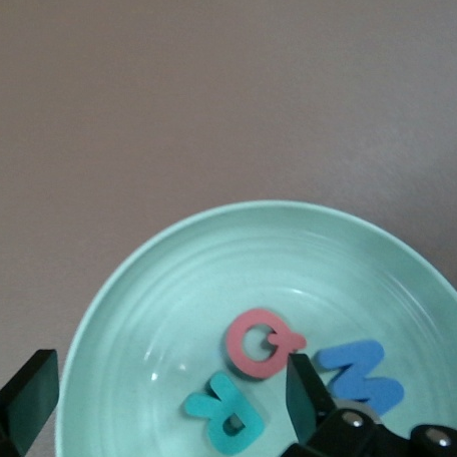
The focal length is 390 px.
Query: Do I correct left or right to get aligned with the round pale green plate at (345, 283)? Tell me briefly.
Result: Right, that's it.
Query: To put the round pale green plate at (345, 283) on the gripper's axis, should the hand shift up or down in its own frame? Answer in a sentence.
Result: Go up.
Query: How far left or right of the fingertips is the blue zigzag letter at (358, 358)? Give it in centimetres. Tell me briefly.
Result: 8.9 centimeters to the right or so.
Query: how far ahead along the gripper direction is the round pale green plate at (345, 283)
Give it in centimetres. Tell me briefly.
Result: Roughly 4.1 centimeters.
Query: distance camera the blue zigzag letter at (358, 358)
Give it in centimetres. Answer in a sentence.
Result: It's 19.0 centimeters away.
